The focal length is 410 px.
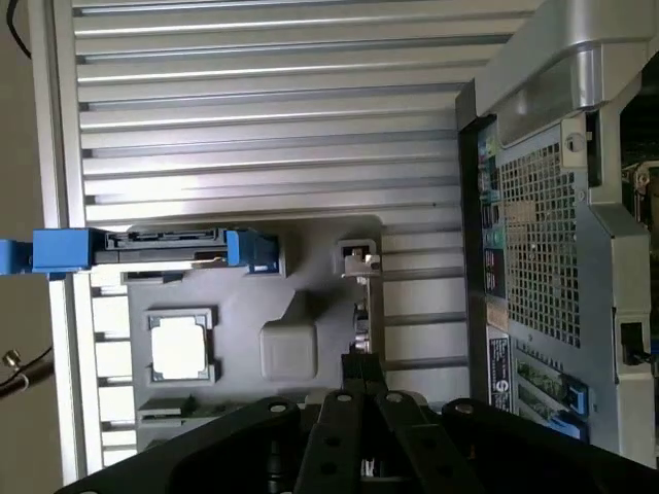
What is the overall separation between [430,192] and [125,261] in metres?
0.249

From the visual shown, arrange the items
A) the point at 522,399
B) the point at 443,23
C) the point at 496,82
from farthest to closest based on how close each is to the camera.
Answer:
1. the point at 443,23
2. the point at 522,399
3. the point at 496,82

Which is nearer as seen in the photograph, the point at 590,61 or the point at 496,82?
the point at 590,61

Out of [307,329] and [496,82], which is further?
[496,82]

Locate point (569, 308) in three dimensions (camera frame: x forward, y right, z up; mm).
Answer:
(218, 131, -31)

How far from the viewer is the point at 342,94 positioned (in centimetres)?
34.9

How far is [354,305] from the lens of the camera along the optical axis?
34.3cm

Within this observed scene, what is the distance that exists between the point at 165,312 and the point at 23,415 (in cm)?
122.6

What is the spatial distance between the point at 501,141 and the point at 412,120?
86 millimetres

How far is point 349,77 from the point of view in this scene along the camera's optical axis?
1.143 feet

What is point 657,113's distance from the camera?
1.077 feet

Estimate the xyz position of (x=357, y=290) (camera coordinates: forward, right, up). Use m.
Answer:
(0.342, 0.024, -0.033)

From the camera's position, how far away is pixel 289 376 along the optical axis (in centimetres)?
20.6

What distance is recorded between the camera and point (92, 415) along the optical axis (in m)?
0.353

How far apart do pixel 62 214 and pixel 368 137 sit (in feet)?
0.904

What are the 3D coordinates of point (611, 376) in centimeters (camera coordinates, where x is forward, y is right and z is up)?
(18.8, 13.2, -5.8)

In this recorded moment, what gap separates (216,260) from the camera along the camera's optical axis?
19.3 cm

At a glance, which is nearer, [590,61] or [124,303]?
[590,61]

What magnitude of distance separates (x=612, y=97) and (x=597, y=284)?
0.088 m

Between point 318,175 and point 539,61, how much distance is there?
0.188m

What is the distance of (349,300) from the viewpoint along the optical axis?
343 mm

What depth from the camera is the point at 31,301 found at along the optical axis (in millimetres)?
1160

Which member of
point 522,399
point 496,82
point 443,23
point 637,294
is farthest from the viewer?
point 443,23
